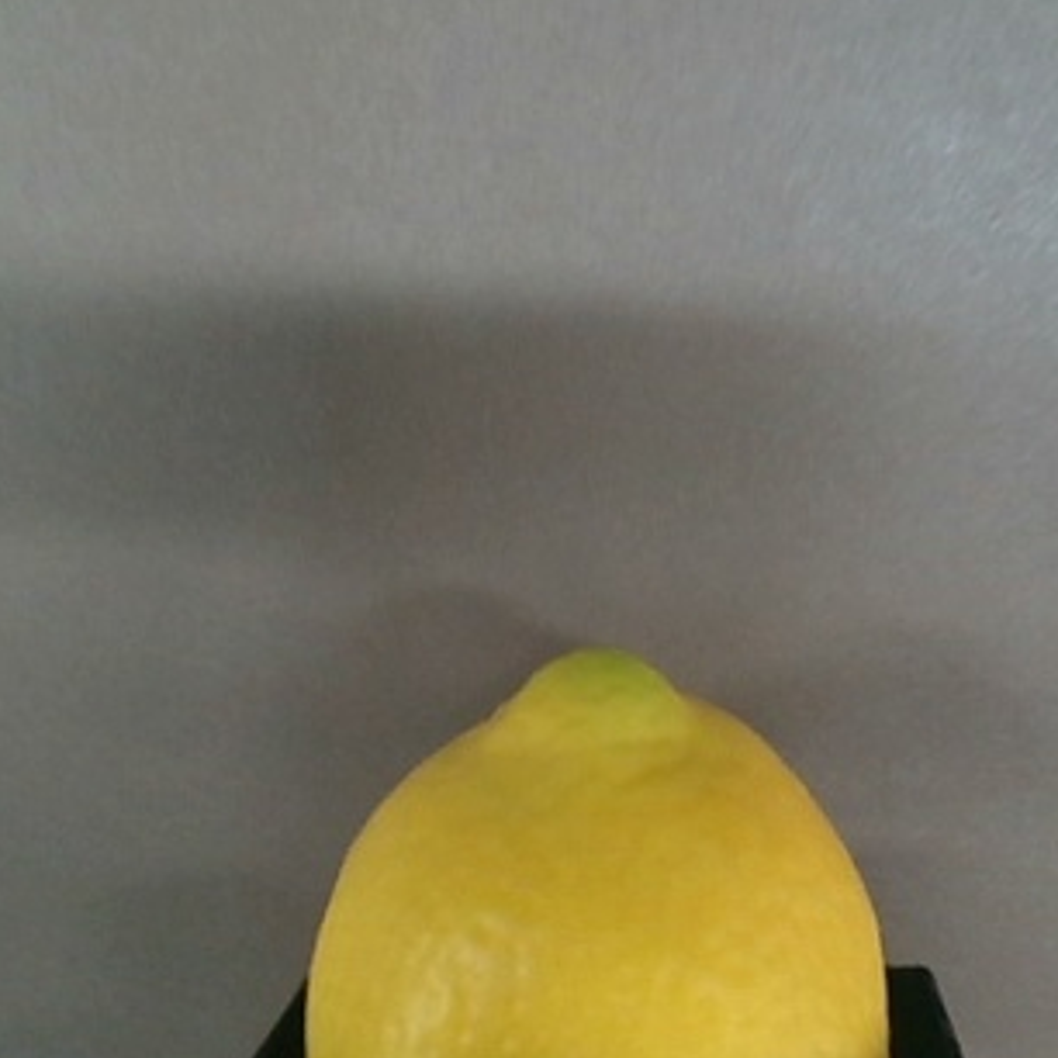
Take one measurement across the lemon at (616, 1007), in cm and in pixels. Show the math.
True size ~ 5.7 cm
Endpoints: (309, 1007), (883, 1007)
Size in the image = 883 - 309 = 574 px
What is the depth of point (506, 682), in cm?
18.6
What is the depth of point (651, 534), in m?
0.182
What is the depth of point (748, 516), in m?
0.181
